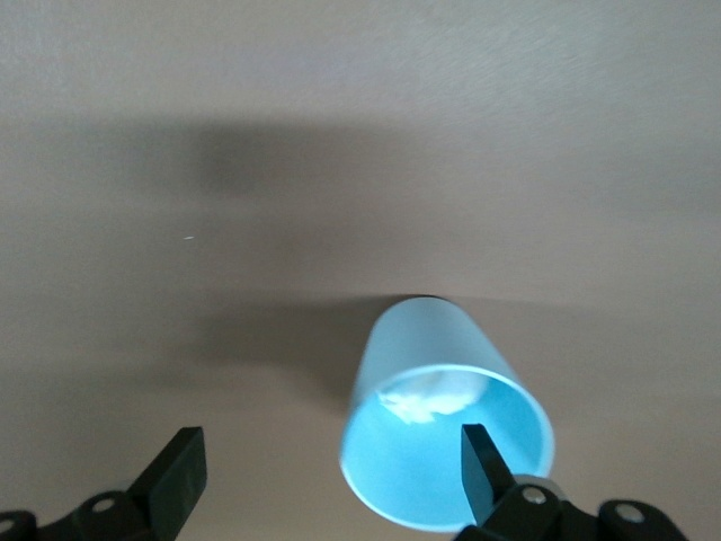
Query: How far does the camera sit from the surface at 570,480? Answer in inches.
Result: About 10.5 in.
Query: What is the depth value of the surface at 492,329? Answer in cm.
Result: Roughly 23.1 cm from the viewpoint.
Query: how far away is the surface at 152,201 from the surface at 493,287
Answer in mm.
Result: The distance is about 176 mm.
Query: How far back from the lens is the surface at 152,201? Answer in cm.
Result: Approximately 21.4 cm.
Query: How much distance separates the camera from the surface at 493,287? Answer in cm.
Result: 22.3 cm from the camera.
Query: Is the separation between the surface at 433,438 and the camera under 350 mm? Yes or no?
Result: yes
